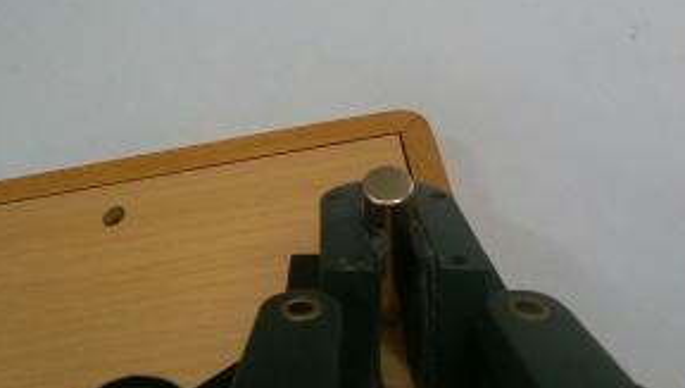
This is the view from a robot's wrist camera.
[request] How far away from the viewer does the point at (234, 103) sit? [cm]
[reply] 18.7 cm.
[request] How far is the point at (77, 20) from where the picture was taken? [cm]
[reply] 23.6 cm.
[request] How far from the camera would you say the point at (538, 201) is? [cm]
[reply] 14.7 cm.
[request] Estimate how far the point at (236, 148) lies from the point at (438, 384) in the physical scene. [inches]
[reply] 3.3 in.
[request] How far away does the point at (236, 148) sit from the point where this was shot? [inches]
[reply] 5.3 in.
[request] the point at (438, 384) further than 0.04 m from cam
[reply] Yes.
